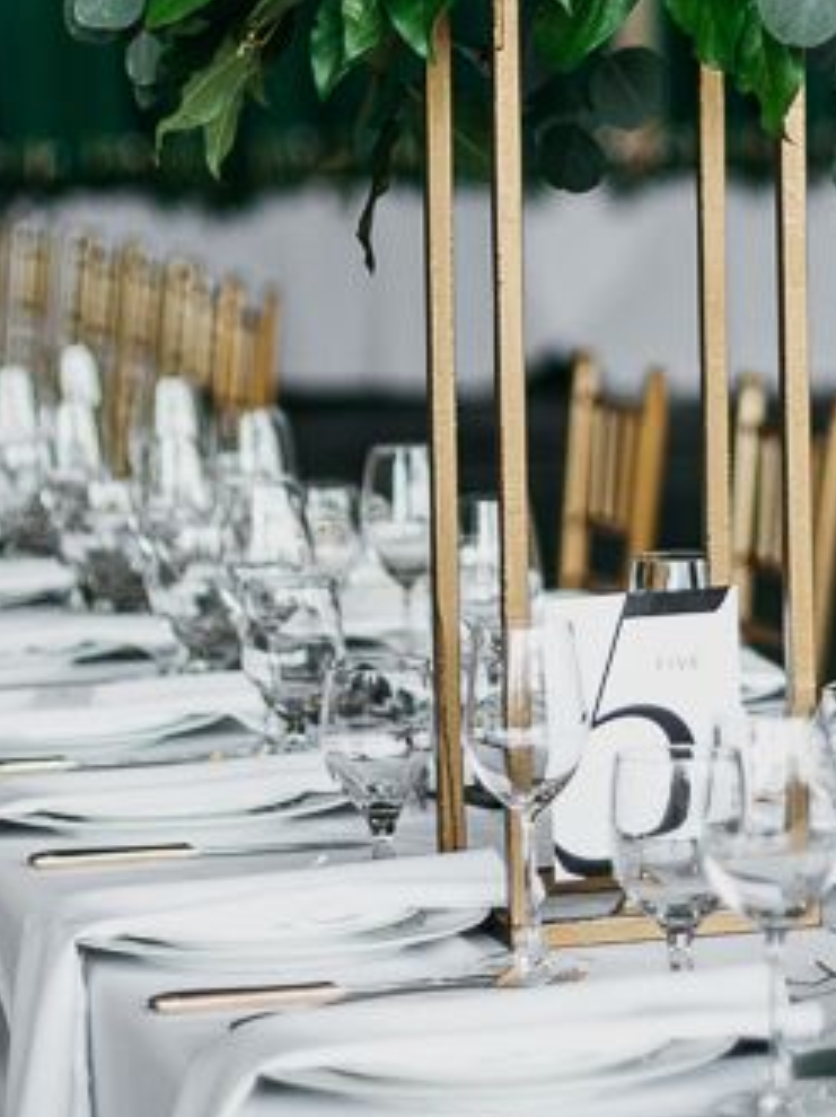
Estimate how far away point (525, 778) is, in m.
2.33
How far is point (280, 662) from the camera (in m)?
2.88
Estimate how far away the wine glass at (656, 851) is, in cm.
214.8
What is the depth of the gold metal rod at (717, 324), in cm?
257.2
